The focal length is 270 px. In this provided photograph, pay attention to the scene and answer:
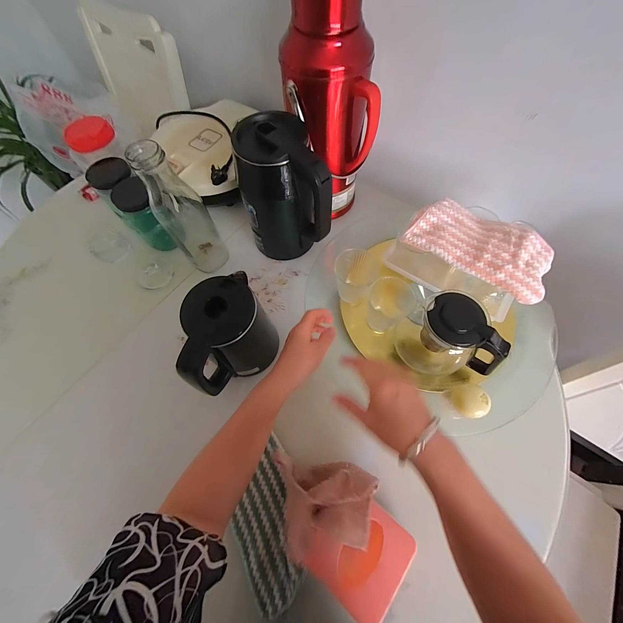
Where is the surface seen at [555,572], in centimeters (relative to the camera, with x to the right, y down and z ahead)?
(60.9, 65.1, 66.4)

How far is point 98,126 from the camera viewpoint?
21.39 inches

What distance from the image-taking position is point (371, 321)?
0.533m

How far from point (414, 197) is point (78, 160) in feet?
2.576

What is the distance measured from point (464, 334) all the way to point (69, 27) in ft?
6.033

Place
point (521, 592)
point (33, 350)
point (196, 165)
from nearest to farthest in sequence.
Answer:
point (521, 592) → point (196, 165) → point (33, 350)

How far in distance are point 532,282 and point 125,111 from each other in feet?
3.590

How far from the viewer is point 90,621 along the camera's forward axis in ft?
0.579

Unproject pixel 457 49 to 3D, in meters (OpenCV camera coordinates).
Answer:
(0.238, -0.425, 0.433)

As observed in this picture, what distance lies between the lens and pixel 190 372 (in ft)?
1.327

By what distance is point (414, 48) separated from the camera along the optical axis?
45.1cm

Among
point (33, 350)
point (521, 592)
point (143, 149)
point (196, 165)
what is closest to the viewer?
point (521, 592)

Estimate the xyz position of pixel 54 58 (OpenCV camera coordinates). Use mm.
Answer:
(-1040, -1023, 1077)

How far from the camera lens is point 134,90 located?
0.799 meters

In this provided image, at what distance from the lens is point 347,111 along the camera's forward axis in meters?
0.461

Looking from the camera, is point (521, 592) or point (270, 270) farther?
point (270, 270)

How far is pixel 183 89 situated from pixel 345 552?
1.118m

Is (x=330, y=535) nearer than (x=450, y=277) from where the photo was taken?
Yes

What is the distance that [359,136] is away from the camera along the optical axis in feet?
1.688

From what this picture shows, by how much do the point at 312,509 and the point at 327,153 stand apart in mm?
598

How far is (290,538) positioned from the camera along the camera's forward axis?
0.325 m

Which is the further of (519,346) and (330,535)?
(519,346)

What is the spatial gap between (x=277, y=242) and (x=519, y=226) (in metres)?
0.438
